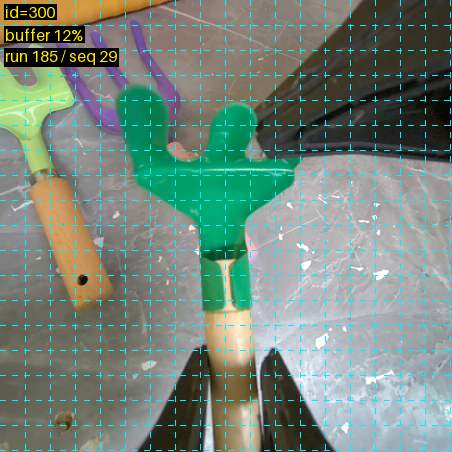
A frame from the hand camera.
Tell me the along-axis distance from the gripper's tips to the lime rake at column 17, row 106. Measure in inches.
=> I'd say 5.2 inches.
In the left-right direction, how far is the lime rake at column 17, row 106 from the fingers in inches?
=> About 6.0 inches to the left, I think.
